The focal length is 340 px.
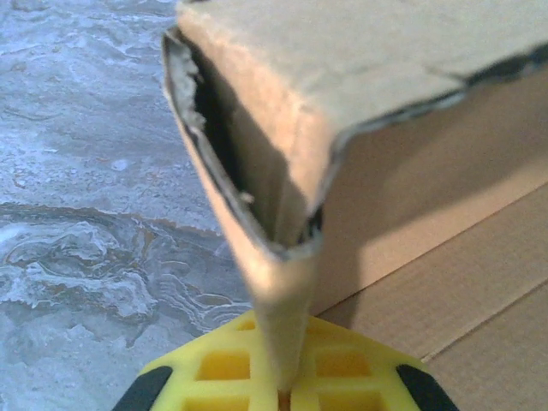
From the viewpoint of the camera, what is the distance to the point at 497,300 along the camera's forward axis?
156mm

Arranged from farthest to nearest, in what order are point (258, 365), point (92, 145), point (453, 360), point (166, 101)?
1. point (166, 101)
2. point (92, 145)
3. point (453, 360)
4. point (258, 365)

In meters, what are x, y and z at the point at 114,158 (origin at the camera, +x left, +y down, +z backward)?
(0.108, -0.031, -0.221)

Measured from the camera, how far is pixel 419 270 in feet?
0.540

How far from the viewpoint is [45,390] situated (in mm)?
143

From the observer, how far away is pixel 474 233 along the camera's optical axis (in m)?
0.176

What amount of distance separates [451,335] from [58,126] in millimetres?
279

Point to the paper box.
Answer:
(291, 283)

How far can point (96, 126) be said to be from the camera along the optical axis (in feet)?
0.787

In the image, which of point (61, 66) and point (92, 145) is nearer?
point (92, 145)

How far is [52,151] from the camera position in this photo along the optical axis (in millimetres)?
227

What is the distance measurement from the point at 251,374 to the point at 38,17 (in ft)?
1.400

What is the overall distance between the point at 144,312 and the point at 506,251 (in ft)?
0.603

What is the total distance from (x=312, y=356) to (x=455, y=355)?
109 millimetres

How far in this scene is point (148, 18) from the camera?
329 mm

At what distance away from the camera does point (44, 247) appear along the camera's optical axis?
0.601 ft

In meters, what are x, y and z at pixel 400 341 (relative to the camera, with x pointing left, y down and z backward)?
(-0.054, 0.059, -0.147)

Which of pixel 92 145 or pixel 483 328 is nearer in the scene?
pixel 483 328
